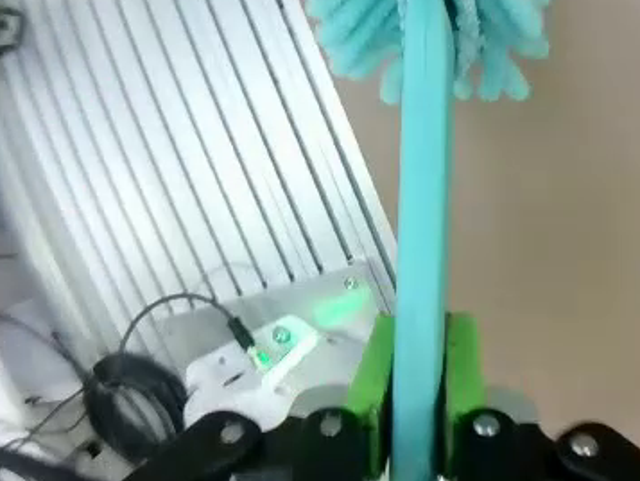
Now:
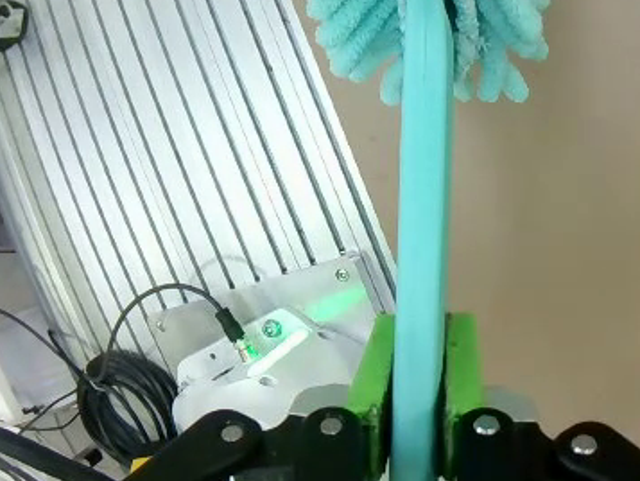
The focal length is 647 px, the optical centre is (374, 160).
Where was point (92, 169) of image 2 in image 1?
[93, 174]
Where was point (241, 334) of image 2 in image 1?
[251, 342]
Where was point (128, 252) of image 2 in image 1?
[133, 258]
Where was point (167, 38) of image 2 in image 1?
[169, 46]
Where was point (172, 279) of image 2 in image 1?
[181, 287]
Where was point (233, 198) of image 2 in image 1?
[239, 205]
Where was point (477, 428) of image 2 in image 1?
on the gripper
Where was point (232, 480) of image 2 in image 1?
on the gripper
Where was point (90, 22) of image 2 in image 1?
[89, 28]
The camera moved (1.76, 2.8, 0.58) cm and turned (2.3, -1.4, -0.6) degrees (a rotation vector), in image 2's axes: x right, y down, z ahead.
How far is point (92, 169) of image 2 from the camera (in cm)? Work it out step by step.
Match in image 1: (93, 174)
Lens distortion: too large to triangulate
Depth by eye ≈ 60.2 cm
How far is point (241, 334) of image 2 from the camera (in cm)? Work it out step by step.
Match in image 1: (251, 342)
Lens distortion: too large to triangulate
Depth by eye ≈ 51.4 cm
